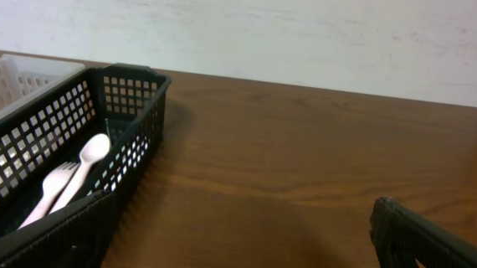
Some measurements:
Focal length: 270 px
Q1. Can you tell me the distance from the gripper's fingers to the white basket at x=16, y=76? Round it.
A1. 44 cm

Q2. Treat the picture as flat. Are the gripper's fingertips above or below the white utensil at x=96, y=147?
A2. below

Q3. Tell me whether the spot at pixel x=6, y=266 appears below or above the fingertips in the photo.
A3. below

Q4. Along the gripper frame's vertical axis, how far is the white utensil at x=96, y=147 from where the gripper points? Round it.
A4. down 12 cm

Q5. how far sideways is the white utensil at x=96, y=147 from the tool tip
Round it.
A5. left 19 cm

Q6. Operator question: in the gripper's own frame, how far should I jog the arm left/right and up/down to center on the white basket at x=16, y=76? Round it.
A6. left 32 cm; down 4 cm

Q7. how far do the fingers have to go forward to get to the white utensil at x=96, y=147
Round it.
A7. 24 cm

